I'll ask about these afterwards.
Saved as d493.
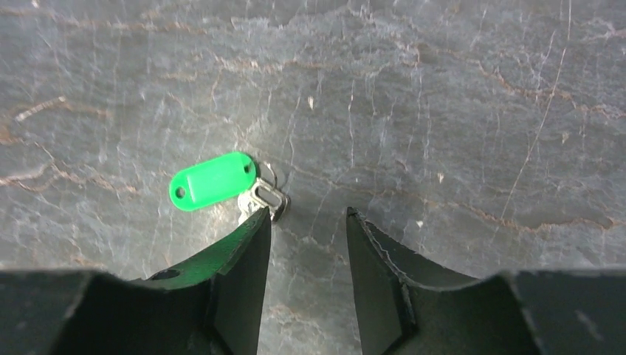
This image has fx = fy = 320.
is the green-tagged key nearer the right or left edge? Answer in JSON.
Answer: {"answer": "left"}
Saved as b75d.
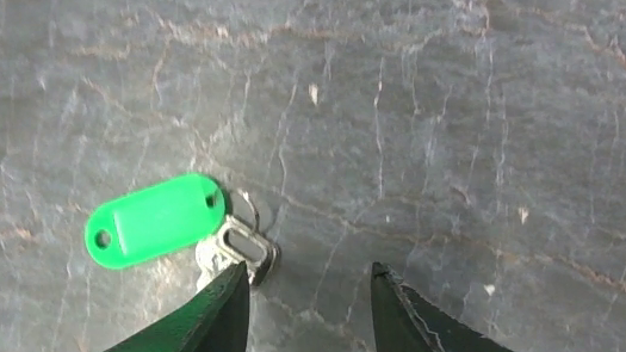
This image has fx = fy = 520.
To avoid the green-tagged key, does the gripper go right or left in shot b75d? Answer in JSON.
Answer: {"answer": "right"}
